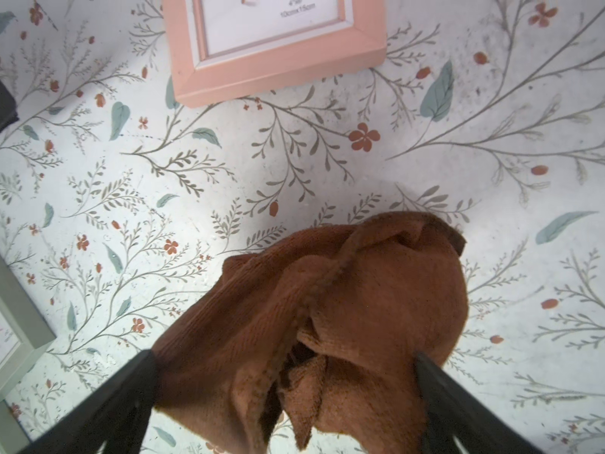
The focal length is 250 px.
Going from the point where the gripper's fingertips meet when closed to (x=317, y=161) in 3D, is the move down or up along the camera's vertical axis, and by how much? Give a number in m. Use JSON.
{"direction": "up", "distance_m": 0.094}

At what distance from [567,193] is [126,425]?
241 millimetres

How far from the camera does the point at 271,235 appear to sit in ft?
0.659

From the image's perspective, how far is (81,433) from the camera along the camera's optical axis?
0.189ft

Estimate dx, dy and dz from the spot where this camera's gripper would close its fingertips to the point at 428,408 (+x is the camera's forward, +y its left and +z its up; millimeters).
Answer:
(-9, -48, -6)

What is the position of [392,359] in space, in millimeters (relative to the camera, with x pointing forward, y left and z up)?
(88, -29, -41)

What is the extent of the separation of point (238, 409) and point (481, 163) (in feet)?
0.600

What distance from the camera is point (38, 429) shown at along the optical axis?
29.3cm

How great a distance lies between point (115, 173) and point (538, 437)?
377 millimetres

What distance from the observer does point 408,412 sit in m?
0.084

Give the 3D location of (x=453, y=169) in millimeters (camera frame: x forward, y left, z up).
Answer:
(172, -96, 35)

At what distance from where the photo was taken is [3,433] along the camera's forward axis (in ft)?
0.937

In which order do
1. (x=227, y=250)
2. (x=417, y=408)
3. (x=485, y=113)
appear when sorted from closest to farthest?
(x=417, y=408), (x=485, y=113), (x=227, y=250)

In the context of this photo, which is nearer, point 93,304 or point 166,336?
point 166,336

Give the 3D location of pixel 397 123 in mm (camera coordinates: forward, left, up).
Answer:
(174, -62, 64)

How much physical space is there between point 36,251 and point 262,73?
0.303 m

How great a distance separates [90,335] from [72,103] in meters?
0.219

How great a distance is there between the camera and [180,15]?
0.557 feet

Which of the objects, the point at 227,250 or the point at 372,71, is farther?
the point at 227,250

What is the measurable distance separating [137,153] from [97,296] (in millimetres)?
147

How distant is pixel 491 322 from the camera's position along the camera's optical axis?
0.182 meters

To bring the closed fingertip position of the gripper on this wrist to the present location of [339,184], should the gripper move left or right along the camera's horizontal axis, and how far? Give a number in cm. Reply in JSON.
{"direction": "right", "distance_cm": 3.4}

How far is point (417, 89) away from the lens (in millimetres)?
169

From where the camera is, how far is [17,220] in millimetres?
251

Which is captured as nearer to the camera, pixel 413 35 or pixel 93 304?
pixel 413 35

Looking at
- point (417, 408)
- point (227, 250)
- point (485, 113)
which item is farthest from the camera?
point (227, 250)

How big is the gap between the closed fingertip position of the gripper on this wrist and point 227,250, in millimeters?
132
